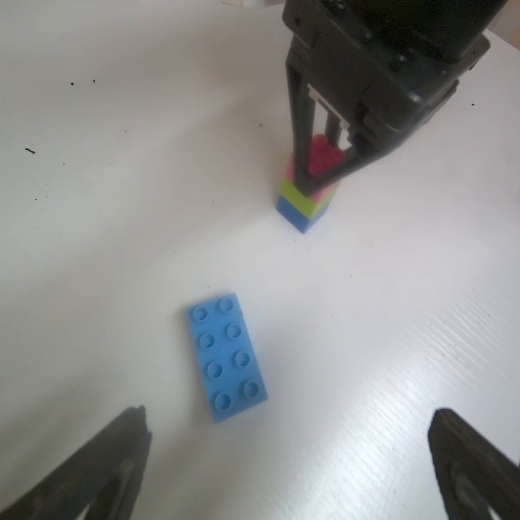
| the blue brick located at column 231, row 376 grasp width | 3 cm |
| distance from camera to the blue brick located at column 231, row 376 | 17 cm |
